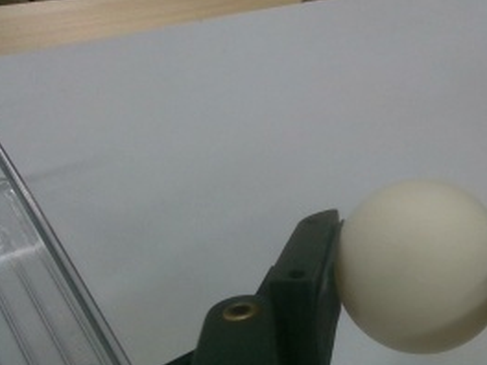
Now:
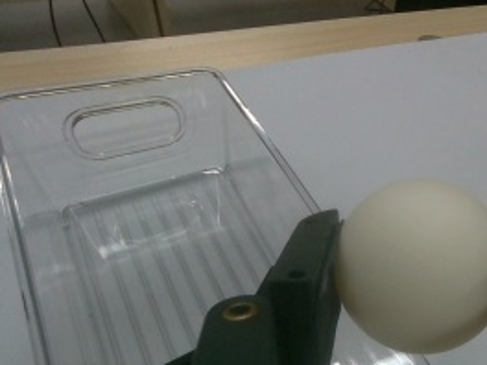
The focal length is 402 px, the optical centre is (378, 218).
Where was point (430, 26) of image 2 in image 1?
out of view
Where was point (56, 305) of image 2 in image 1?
out of view
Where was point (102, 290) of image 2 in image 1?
out of view
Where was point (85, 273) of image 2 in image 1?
out of view
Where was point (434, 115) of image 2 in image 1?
[311, 88]
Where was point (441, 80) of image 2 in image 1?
[324, 46]
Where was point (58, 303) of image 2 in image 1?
out of view
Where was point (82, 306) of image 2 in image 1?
out of view
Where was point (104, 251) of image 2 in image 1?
out of view
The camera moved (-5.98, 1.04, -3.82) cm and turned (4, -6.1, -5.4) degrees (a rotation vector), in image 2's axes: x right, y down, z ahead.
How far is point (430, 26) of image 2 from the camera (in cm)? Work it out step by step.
Same point in image 1: out of view, so can't triangulate
Depth ~ 52.5 cm
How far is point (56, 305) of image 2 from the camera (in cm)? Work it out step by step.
Same point in image 1: out of view, so can't triangulate
Depth ~ 19.2 cm
